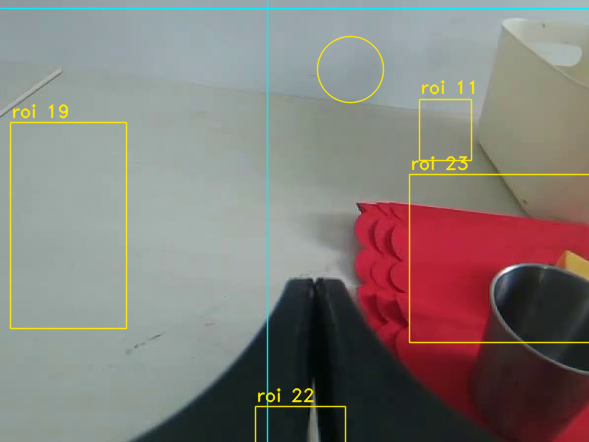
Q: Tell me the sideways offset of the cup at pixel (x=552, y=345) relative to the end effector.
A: It comes to 12.9 cm to the right.
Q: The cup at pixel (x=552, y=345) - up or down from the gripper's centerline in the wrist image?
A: Move down in the image.
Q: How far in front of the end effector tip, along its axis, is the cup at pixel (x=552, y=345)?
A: 12.0 cm more.
